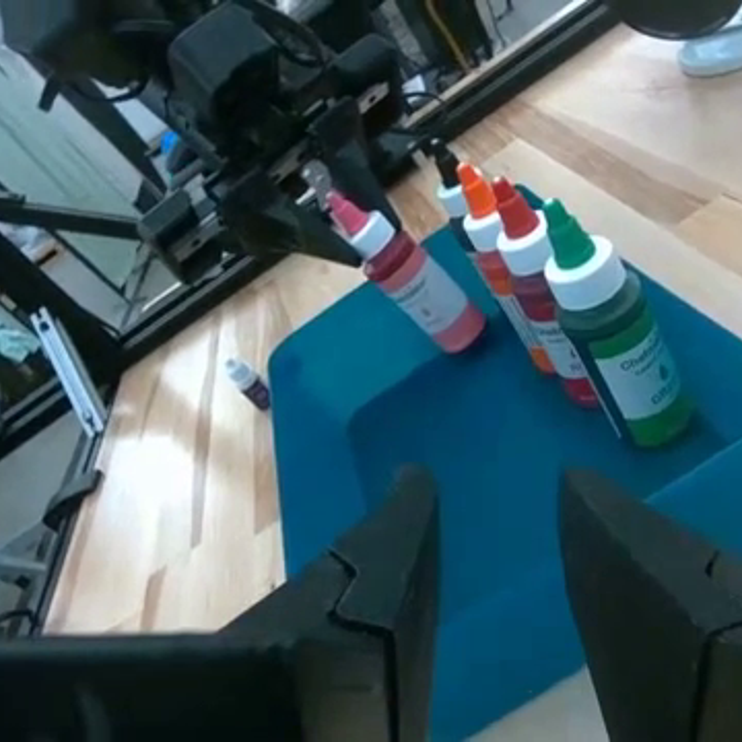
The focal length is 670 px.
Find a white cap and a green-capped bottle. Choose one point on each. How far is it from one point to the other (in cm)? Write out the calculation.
White cap: pixel (586, 285), depth ≈ 24.1 cm
Green-capped bottle: pixel (609, 326), depth ≈ 24.8 cm
Difference across the image ≈ 1.7 cm
Depth difference = 24.8 − 24.1 = 0.7 cm
Distance = √(difference across the image² + depth difference²) = √(1.7² + 0.7²) = 1.8 cm
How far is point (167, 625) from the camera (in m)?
0.39
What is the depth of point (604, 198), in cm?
46.8
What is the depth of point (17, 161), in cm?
364.9
